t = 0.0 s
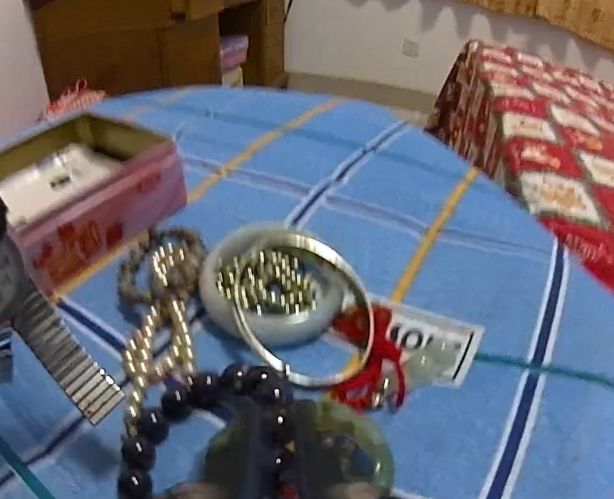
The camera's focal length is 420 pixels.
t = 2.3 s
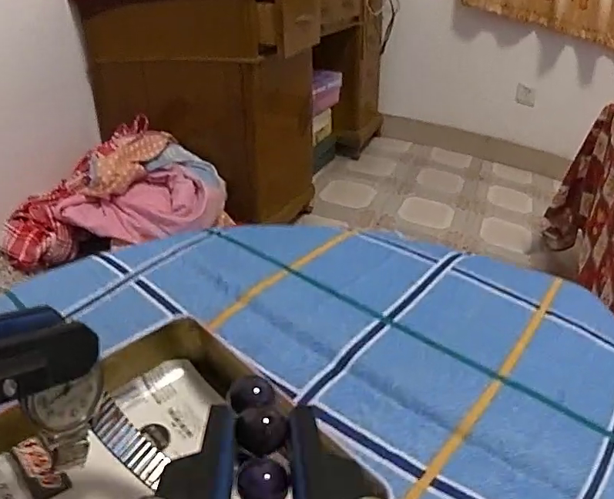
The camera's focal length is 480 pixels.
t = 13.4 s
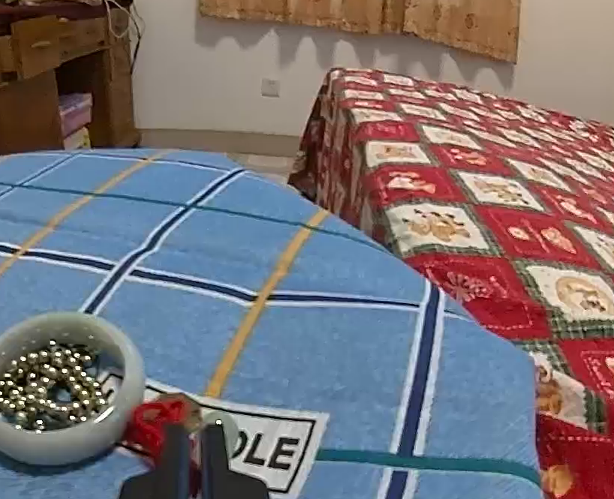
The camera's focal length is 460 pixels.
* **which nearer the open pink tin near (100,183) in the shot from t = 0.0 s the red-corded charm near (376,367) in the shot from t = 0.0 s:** red-corded charm
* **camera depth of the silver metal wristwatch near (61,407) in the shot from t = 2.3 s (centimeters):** 13.5
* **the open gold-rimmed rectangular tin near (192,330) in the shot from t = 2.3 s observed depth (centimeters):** 23.7
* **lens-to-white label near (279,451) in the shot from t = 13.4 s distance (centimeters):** 14.5
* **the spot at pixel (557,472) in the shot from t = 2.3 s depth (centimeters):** 19.5
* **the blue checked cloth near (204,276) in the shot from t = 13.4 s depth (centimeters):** 23.0
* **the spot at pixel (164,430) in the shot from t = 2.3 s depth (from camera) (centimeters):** 22.1
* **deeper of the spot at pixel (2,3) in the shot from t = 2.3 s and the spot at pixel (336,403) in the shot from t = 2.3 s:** spot at pixel (2,3) in the shot from t = 2.3 s
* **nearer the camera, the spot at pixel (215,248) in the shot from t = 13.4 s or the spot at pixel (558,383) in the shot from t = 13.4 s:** spot at pixel (558,383) in the shot from t = 13.4 s
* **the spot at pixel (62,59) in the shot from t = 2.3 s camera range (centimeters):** 112.6
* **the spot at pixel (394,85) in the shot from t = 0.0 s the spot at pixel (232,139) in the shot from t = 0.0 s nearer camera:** spot at pixel (232,139) in the shot from t = 0.0 s
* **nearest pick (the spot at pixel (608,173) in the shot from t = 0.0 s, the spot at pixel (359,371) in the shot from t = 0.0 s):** spot at pixel (359,371) in the shot from t = 0.0 s
